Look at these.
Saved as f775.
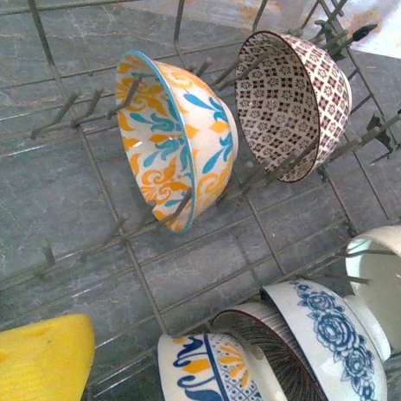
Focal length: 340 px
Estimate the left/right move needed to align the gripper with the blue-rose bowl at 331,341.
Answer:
From here, 44 mm to the right.
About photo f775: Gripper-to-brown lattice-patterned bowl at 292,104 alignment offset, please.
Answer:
Roughly 37 mm to the right and 19 mm up.
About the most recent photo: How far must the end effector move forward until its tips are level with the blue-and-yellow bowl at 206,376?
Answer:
50 mm more.
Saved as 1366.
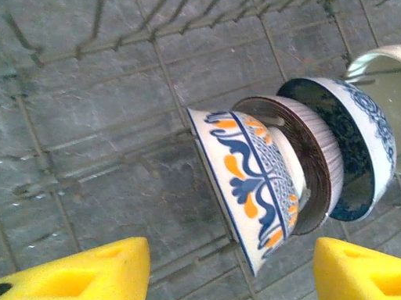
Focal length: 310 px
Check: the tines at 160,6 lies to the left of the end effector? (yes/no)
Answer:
yes
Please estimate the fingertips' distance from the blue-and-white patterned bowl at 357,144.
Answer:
approx 136 mm
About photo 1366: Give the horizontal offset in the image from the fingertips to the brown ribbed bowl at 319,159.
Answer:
55 mm to the right.
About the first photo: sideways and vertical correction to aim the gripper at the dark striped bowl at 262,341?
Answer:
I'd say 6 mm to the right and 101 mm down.
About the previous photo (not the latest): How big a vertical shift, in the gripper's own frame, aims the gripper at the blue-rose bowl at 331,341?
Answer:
Estimate: 80 mm down.
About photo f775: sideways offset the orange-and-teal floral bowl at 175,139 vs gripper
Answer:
63 mm to the left or so.
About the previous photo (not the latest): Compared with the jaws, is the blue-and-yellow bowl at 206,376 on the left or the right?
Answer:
Left, judging by the image.
